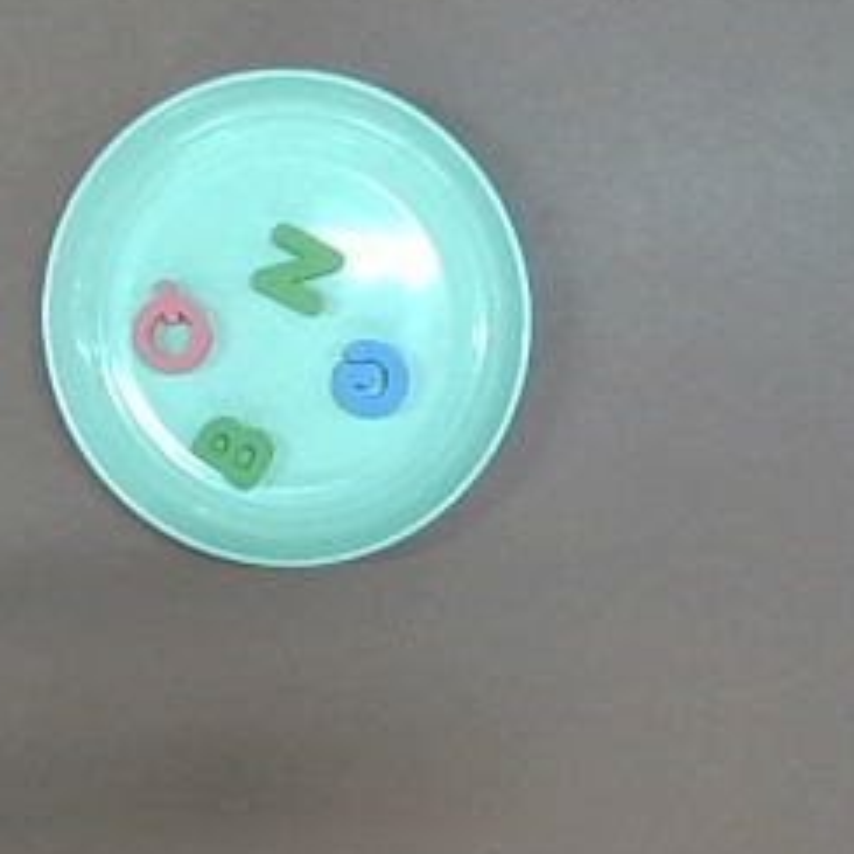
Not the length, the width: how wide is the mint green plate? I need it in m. 0.198 m
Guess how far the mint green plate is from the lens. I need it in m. 0.565 m
